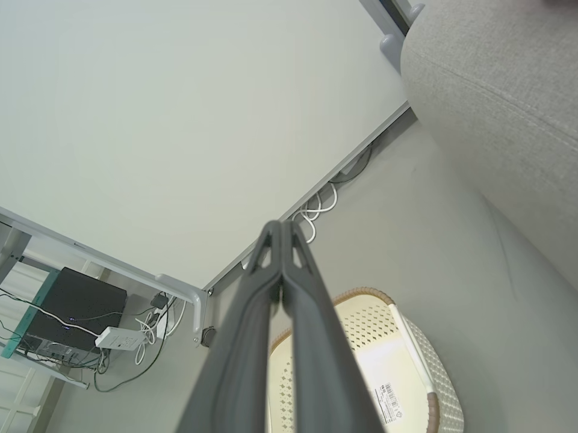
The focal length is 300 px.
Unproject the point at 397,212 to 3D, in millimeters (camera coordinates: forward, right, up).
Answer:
(688, 253, 10)

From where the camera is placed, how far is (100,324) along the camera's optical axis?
5.867 feet

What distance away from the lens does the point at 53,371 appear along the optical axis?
5.171 feet

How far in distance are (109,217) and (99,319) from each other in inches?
53.42

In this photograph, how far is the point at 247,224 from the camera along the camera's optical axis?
0.911 m

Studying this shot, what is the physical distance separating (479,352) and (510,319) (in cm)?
6.7

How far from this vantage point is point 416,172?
2.310 feet

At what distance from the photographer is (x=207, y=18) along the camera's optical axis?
1.875 ft

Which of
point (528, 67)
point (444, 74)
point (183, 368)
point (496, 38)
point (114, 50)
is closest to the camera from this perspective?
point (528, 67)

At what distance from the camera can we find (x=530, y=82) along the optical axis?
20.3 centimetres

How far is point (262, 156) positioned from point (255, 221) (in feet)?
0.724

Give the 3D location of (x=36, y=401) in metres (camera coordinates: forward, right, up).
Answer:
(2.088, -1.912, -1.406)

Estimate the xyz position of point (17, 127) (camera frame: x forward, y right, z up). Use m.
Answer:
(0.638, -0.627, 0.205)

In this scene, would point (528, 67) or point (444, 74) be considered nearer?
point (528, 67)

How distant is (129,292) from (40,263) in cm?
61.4

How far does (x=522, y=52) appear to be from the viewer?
0.213 metres

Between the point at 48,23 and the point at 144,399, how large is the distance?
126.8 cm

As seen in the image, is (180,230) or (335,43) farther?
(180,230)

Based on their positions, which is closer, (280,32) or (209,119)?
(280,32)

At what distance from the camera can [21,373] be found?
209.7cm

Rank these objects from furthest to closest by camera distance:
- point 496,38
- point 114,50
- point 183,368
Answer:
point 183,368
point 114,50
point 496,38

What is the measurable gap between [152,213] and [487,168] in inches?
31.93

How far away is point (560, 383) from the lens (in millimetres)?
355
